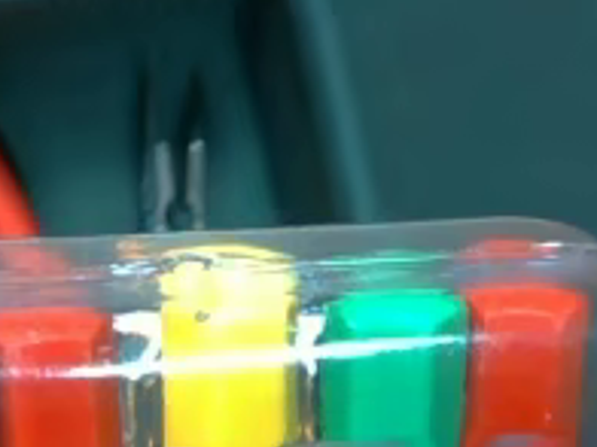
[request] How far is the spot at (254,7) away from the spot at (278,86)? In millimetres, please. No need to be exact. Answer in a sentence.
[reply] The distance is about 26 millimetres.
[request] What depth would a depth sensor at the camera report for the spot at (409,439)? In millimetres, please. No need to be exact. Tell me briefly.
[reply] 65 millimetres.
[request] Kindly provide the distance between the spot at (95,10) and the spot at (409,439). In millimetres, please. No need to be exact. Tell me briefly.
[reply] Just about 220 millimetres.
